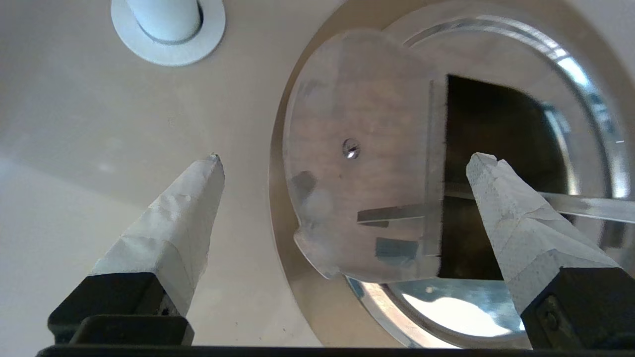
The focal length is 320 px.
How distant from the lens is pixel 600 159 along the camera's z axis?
0.24 m

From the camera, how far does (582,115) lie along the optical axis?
240 millimetres

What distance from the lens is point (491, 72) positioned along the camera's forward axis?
0.23m

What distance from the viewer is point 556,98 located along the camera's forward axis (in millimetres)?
238

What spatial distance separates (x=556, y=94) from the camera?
23.8 centimetres

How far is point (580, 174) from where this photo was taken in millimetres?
236

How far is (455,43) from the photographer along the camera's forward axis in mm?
222
